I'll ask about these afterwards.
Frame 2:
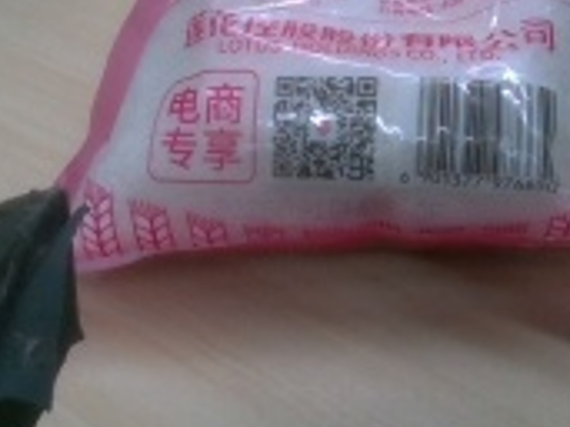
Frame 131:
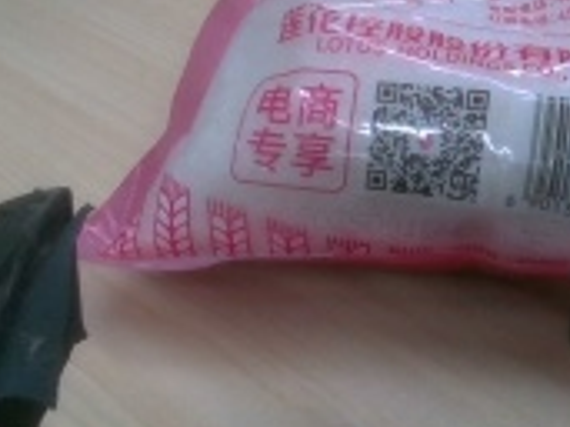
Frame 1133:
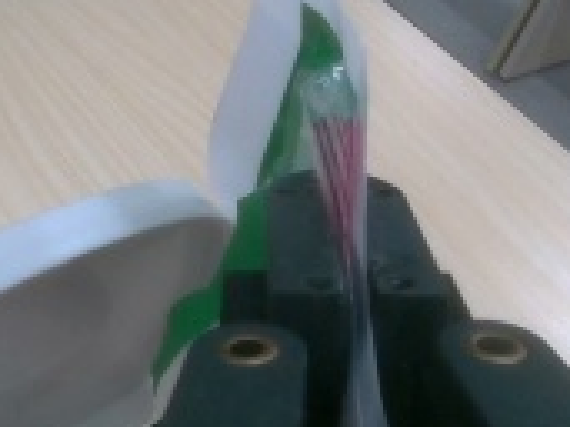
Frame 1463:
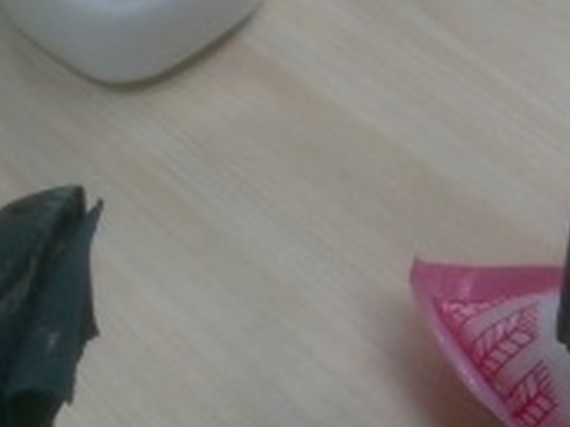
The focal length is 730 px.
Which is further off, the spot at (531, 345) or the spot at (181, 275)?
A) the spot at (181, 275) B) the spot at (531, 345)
A)
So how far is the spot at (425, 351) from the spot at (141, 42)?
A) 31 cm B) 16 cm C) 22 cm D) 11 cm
D)
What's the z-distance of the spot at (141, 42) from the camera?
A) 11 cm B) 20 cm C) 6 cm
B)
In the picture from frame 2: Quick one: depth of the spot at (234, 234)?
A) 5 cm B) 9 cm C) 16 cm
C)
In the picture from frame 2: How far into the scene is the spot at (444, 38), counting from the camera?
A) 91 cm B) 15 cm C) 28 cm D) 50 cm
B)
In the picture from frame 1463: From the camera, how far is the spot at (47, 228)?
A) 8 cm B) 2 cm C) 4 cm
A)
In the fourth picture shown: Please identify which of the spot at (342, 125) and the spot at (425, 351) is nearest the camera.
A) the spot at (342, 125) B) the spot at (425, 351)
B)
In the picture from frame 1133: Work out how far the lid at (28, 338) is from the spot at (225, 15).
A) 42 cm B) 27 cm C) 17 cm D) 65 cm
A)
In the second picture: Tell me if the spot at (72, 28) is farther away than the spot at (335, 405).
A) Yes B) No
A)
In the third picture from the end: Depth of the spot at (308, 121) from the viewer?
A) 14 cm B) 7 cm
A)
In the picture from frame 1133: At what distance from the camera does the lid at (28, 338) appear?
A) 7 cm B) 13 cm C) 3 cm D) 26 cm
B)
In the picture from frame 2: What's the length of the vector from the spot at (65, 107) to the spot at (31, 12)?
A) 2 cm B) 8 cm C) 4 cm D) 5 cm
D)
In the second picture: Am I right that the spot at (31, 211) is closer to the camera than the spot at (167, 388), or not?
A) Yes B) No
A)
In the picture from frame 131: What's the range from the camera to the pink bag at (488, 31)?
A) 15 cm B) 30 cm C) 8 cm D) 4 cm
A)
